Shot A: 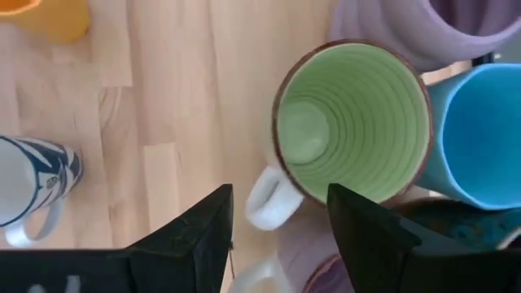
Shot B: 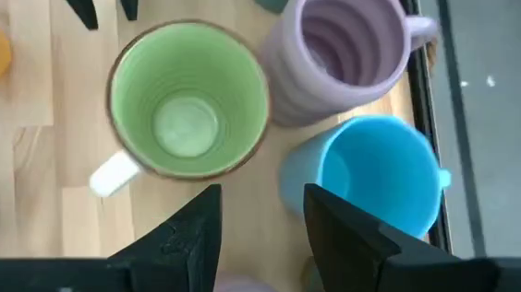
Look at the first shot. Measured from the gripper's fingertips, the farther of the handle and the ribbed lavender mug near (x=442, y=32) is the handle.
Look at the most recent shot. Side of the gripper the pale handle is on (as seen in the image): right
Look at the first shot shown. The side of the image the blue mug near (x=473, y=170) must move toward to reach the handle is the left.
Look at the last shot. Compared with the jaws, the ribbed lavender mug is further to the right in the image.
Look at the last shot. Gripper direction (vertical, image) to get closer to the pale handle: up.
